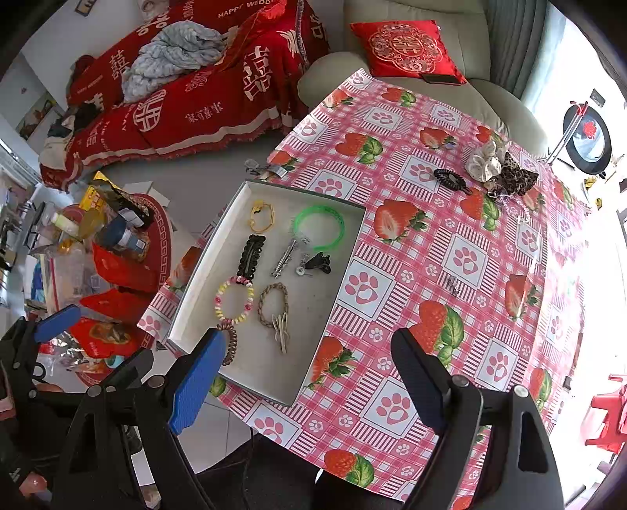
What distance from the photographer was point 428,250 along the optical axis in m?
0.336

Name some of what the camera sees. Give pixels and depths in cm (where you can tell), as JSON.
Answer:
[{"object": "bead bracelet", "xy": [234, 300]}, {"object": "leopard scrunchie", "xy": [515, 177]}, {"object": "black hair tie", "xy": [451, 181]}, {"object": "shallow grey tray", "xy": [314, 314], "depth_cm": 32.6}, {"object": "green bangle", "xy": [319, 228]}, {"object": "cream scrunchie", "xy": [484, 159], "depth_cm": 34.5}]

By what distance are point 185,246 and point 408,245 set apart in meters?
0.683

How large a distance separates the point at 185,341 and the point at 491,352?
0.474 meters

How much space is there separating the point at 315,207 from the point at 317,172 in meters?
0.087

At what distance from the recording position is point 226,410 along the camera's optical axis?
802 mm

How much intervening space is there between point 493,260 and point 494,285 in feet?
0.142

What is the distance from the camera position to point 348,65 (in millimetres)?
667

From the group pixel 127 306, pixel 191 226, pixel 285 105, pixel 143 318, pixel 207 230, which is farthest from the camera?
pixel 191 226

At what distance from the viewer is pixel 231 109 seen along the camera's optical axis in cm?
90.3

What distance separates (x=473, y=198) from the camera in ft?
1.160

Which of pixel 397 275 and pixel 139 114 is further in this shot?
pixel 139 114

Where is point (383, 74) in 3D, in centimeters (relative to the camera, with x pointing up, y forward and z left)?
(75.7, 68.3, -30.1)

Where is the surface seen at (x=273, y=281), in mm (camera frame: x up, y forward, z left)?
(-20, 349, 49)

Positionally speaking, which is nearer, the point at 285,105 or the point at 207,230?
the point at 207,230

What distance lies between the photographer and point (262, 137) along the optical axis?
3.835 ft

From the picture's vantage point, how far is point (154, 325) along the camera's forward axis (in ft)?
1.107

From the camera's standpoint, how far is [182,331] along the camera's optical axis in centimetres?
33.6
